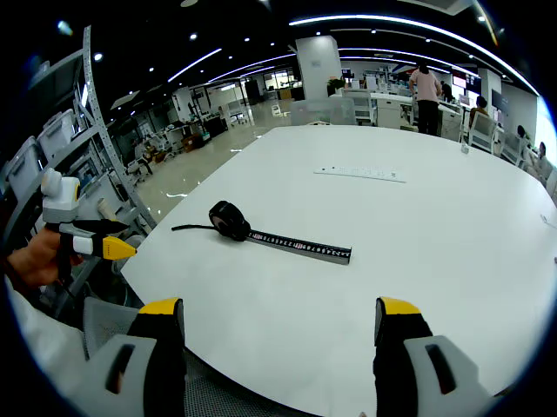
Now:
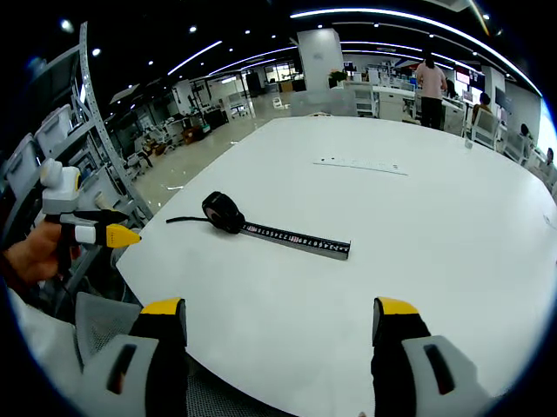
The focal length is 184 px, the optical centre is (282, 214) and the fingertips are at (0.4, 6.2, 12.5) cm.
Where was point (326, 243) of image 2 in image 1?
[329, 249]
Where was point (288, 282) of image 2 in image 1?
[293, 286]
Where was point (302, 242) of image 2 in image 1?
[306, 249]
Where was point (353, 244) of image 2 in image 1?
[354, 249]
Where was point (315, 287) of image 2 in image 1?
[318, 290]
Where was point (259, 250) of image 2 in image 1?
[264, 256]
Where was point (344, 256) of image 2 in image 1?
[346, 260]
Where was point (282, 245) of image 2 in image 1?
[286, 251]
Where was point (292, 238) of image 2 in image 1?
[297, 245]
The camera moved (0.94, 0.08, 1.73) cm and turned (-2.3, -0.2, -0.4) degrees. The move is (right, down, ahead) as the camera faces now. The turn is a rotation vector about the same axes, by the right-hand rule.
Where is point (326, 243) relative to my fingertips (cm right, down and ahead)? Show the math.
Match in image 1: (329, 249)
Lens distortion: small
With the camera's turn undone = (329, 249) rotated by (2.3, 0.2, 0.4) degrees = (329, 242)
Parallax in x = 329 − 326 = 3 px, too small to triangulate
Depth ≈ 30.9 cm
Right of the camera ≈ 7.7 cm
Down from the camera ≈ 5.1 cm
From the fingertips = (right, down, depth) − fingertips = (7.7, 5.1, 30.9) − (0.4, 6.2, 12.5) = (7.3, -1.1, 18.4) cm
Between the fingers? no
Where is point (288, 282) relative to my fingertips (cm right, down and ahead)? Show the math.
Match in image 1: (293, 286)
Lens distortion: small
With the camera's turn undone = (293, 286) rotated by (2.3, 0.2, 0.4) degrees = (293, 278)
Parallax in x = 293 − 288 = 5 px, too small to triangulate
Depth ≈ 28.5 cm
Right of the camera ≈ 1.0 cm
Down from the camera ≈ 11.2 cm
From the fingertips = (right, down, depth) − fingertips = (1.0, 11.2, 28.5) − (0.4, 6.2, 12.5) = (0.6, 5.0, 16.0) cm
Between the fingers? no
